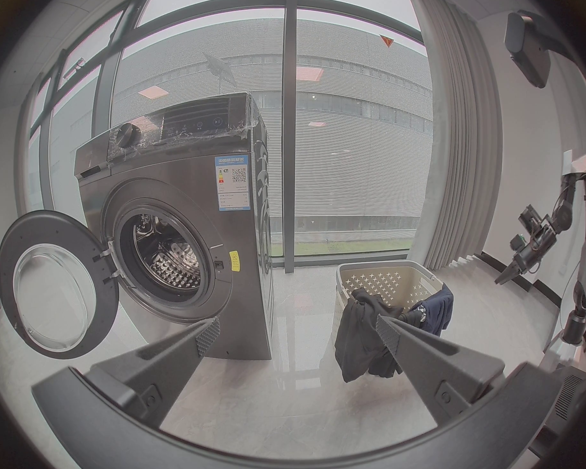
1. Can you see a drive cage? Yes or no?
No.
